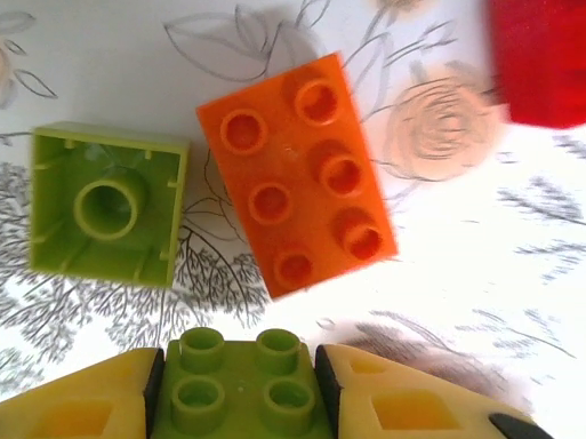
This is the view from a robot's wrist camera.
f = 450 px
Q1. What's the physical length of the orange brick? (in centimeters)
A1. 4.6 centimeters

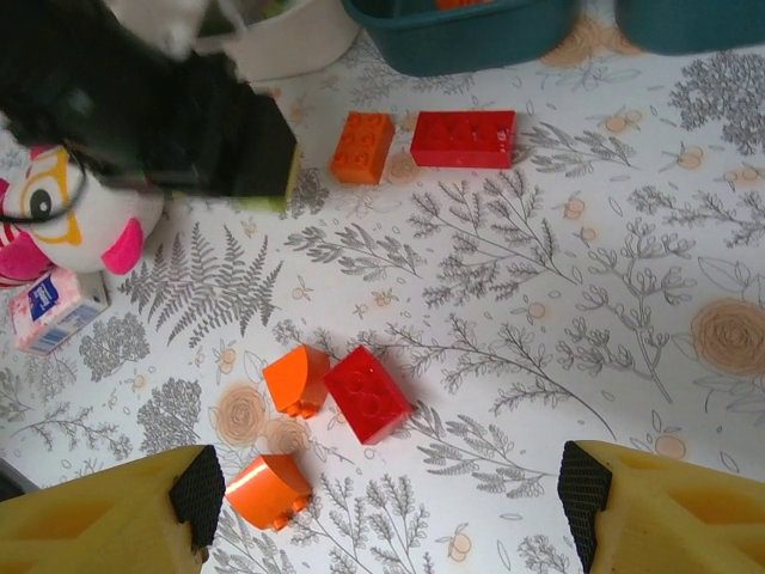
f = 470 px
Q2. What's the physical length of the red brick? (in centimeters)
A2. 5.1 centimeters

